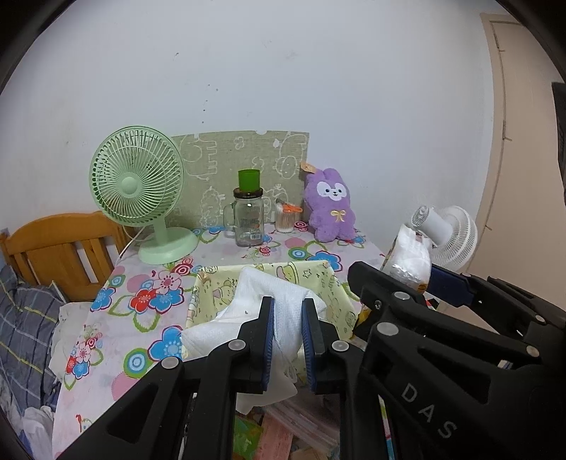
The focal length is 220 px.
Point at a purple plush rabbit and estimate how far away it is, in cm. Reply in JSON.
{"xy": [330, 206], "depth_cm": 56.8}
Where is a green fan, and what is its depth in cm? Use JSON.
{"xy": [141, 191], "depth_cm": 33.6}
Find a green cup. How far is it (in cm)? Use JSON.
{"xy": [249, 180], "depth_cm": 47.9}
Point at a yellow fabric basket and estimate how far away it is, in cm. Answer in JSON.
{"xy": [318, 279], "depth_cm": 33.9}
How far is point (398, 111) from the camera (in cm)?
57.6
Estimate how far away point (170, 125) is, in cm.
46.8
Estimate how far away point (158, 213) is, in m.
0.400
